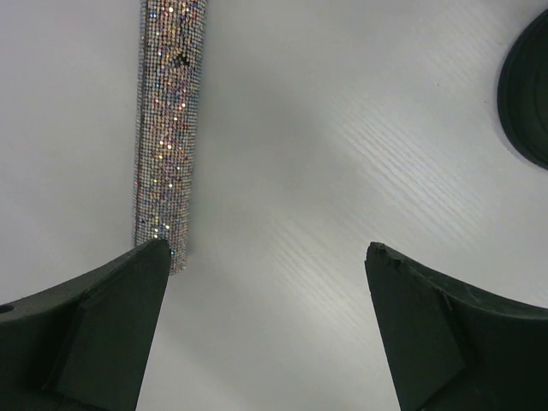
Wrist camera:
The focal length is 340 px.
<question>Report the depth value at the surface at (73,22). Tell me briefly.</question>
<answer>Depth: 0.236 m.</answer>
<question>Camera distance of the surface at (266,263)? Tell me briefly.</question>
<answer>The camera is 0.254 m from the surface at (266,263).</answer>
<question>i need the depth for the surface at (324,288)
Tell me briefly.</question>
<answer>Close to 0.252 m.</answer>
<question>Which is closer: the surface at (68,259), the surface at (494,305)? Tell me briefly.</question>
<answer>the surface at (494,305)</answer>
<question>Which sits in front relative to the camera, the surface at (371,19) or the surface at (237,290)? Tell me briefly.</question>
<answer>The surface at (371,19) sits closer.</answer>
